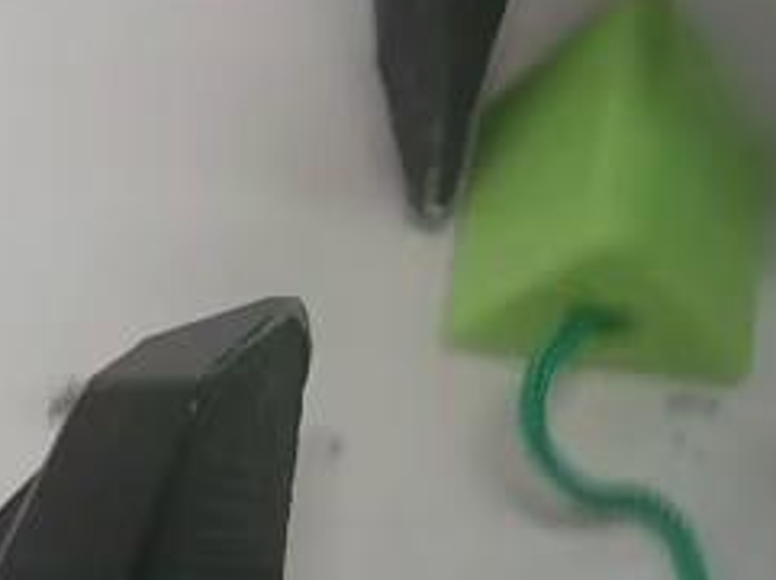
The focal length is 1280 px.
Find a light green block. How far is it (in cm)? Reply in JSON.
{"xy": [616, 194], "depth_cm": 12.1}
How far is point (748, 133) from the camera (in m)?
0.144
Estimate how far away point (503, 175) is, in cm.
13.7
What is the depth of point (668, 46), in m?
0.139
